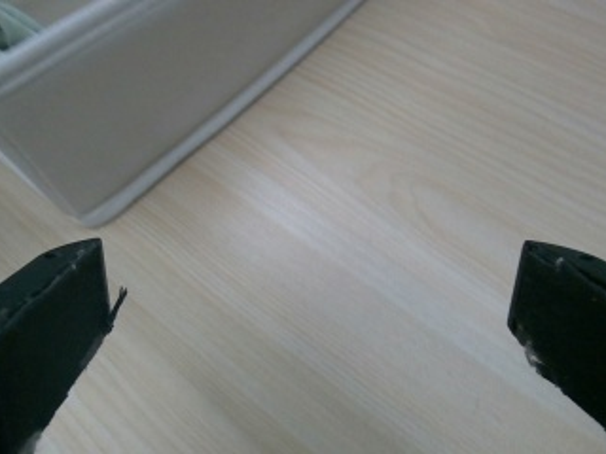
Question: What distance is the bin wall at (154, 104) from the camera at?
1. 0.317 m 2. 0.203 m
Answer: 2. 0.203 m

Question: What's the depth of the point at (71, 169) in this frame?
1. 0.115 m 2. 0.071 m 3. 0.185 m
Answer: 3. 0.185 m

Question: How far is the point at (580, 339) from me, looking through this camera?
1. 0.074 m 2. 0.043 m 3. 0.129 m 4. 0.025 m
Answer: 1. 0.074 m

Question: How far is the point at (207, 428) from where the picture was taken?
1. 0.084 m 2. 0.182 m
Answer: 2. 0.182 m

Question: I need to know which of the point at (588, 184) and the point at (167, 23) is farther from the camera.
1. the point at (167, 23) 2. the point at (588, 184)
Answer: 2. the point at (588, 184)

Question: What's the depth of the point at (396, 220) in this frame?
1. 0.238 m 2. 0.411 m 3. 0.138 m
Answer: 1. 0.238 m

